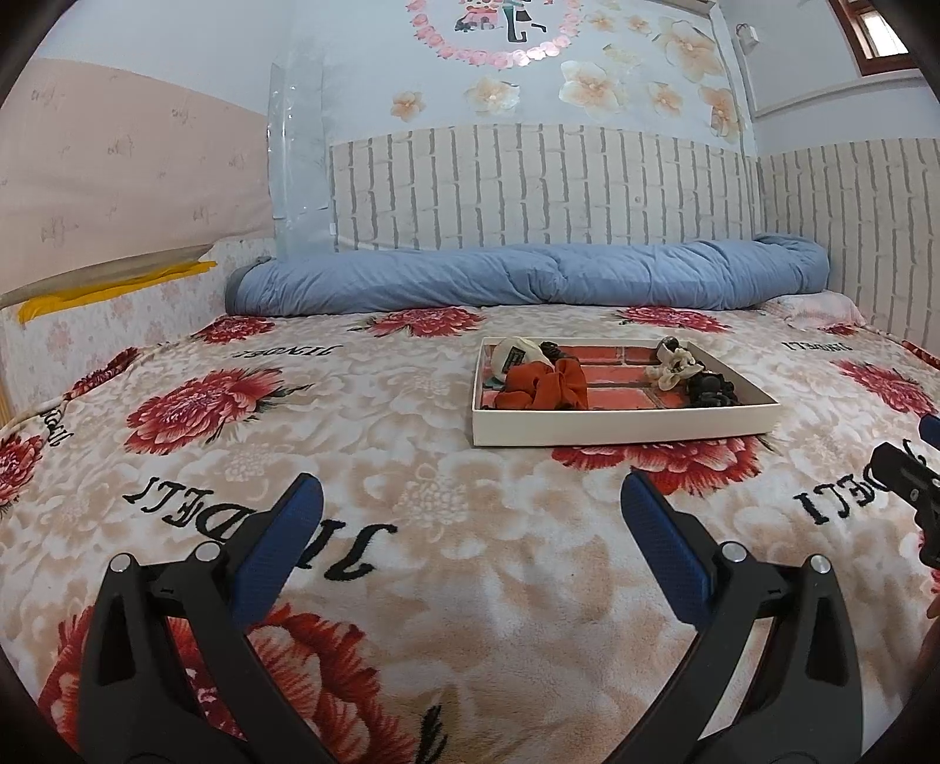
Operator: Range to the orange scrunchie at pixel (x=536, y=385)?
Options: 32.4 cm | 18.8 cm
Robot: 32.4 cm
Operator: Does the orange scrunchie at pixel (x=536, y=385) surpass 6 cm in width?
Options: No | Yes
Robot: Yes
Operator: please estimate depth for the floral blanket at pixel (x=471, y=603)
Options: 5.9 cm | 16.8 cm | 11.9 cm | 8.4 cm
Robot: 16.8 cm
